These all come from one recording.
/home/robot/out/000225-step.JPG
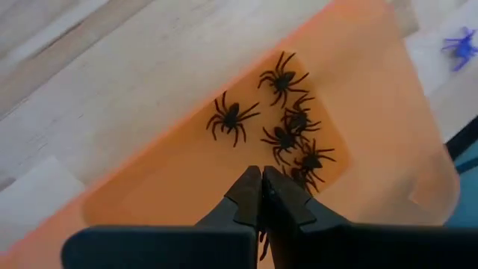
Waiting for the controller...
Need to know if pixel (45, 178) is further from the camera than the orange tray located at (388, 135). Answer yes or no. No.
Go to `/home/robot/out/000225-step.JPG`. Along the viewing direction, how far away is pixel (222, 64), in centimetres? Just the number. 14.7
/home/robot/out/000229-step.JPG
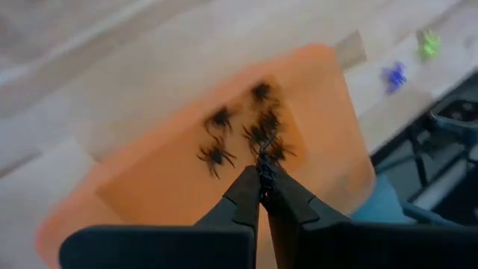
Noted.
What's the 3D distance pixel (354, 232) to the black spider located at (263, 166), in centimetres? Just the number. 6.5
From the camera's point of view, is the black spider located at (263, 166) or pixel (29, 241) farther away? pixel (29, 241)
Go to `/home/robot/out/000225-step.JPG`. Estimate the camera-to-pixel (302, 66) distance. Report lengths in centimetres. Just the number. 16.1
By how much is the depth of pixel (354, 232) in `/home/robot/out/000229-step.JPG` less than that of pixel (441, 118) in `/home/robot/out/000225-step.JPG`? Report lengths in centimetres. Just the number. 16.4
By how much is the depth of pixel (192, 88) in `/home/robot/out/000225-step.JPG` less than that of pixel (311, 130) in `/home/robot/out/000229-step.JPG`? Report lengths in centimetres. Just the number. 9.2
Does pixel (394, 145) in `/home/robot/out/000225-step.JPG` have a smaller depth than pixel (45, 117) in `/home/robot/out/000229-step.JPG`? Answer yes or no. No.
